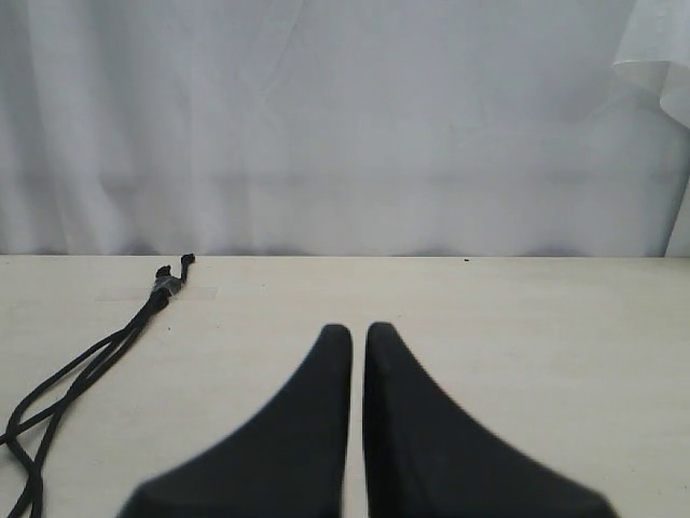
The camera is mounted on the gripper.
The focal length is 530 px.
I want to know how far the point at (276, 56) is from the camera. 64.1 centimetres.
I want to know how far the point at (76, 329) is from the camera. 56.7 centimetres.
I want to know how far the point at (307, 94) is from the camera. 65.8 centimetres.
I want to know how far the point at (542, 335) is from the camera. 55.2 centimetres.
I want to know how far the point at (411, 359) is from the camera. 9.7 centimetres.
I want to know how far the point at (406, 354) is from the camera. 9.9 centimetres.
